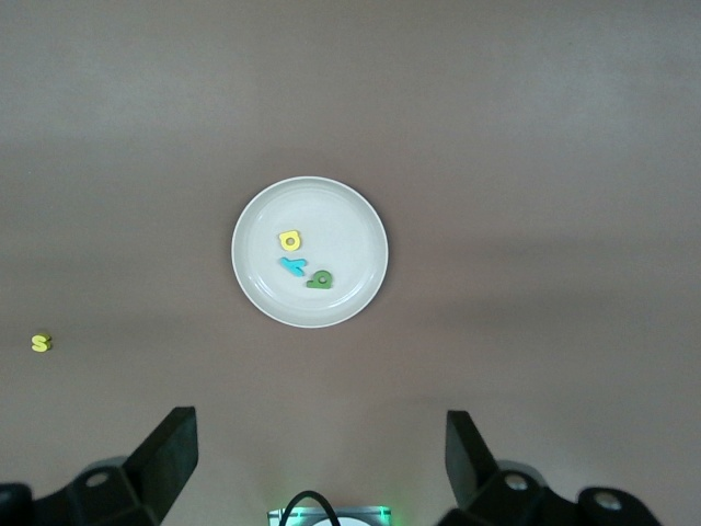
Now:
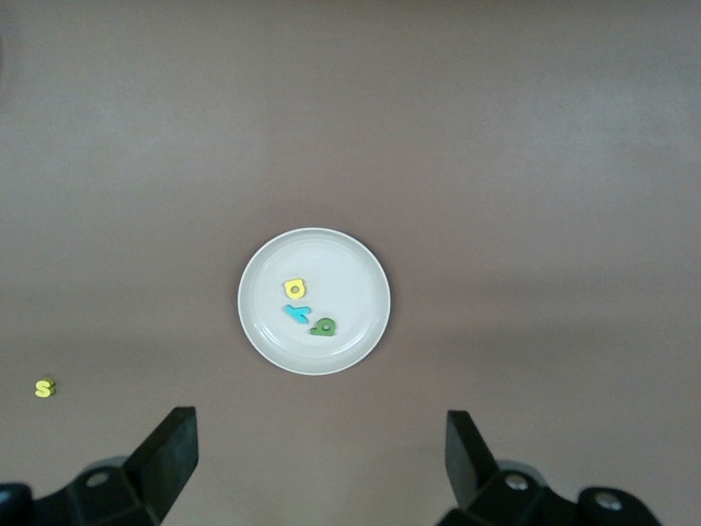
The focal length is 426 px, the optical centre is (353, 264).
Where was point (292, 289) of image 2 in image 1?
[288, 241]
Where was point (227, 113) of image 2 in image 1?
[214, 53]
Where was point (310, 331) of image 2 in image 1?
[306, 284]
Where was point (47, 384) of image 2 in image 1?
[43, 338]
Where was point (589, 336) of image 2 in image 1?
[590, 288]
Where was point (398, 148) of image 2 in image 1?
[396, 91]
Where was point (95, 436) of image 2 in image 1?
[95, 390]
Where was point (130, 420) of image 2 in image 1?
[129, 373]
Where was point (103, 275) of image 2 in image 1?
[92, 228]
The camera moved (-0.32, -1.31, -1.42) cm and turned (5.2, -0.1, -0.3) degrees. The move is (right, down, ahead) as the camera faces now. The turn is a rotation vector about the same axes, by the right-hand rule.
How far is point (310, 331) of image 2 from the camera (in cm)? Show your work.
Same point in image 1: (306, 284)
Lens distortion: small
Without the rotation = (306, 284) rotated by (-5.2, 0.1, 0.3) degrees = (306, 323)
Disparity in y = 323 - 331 = -8 px, too small to triangulate
Depth by eye ≈ 57.7 cm
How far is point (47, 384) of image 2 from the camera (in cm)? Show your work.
Same point in image 1: (43, 338)
Lens distortion: small
Without the rotation = (43, 338) rotated by (-5.2, 0.1, 0.3) degrees = (37, 377)
Disparity in x = 37 - 47 = -10 px
Pixels from centre = 37 - 353 = -316 px
Depth = (focal length × move right - pixels from centre × move ahead) / disparity = (426 × (-0.32) - (-316) × (-1.42)) / (-10) = (-136.32 - 448.72) / (-10) = -585.04 / (-10) = 58.5 cm
